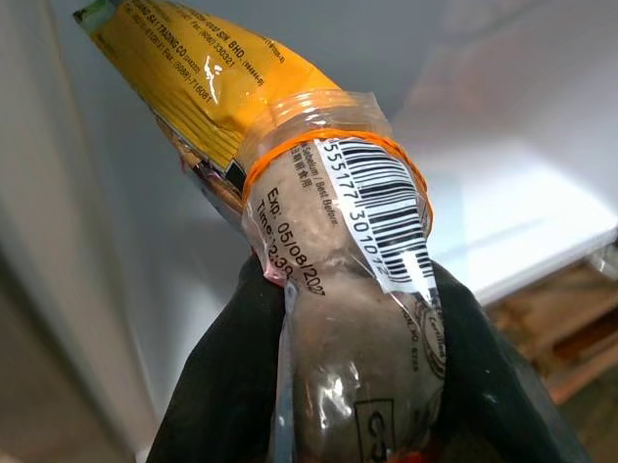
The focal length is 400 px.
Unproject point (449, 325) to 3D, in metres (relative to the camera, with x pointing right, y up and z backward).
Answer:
(0.022, -0.015, -0.062)

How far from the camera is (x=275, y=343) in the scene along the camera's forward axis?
0.061m

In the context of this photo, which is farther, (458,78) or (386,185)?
(458,78)

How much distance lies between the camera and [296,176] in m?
0.069

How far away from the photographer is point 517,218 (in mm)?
280

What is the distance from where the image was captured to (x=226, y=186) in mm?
86

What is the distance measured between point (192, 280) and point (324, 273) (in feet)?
0.365

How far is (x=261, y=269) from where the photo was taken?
72 millimetres

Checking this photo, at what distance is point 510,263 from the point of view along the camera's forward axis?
0.250m

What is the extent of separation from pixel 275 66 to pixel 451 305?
0.061 metres

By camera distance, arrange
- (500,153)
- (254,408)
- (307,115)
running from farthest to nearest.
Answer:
(500,153) → (307,115) → (254,408)

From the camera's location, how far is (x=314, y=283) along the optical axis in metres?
0.062

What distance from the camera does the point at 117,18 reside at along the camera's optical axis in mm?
90

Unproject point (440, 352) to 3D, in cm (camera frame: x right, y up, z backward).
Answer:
(2.0, -1.8, -6.0)

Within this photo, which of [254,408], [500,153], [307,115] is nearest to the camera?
[254,408]

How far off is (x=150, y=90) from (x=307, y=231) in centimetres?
5.5

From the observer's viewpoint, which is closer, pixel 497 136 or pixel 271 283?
pixel 271 283

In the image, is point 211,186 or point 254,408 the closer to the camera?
point 254,408

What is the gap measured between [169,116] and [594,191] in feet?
1.084

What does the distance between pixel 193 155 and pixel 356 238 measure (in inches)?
1.83

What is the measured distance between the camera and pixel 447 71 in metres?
0.337

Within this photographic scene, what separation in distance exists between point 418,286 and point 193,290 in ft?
0.385

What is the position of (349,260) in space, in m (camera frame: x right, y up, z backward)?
(0.006, -0.005, -0.062)
